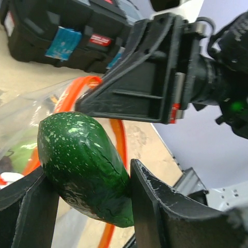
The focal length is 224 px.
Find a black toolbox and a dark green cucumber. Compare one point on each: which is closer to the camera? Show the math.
Black toolbox: at (55, 31), depth ≈ 50.7 cm
Dark green cucumber: at (84, 159), depth ≈ 10.0 cm
Comparison: 10.0 < 50.7
Answer: dark green cucumber
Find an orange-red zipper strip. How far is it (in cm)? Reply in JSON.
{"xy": [69, 94], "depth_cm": 18.1}
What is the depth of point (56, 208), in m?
0.122
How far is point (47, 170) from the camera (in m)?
0.107
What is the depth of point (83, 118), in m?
0.109
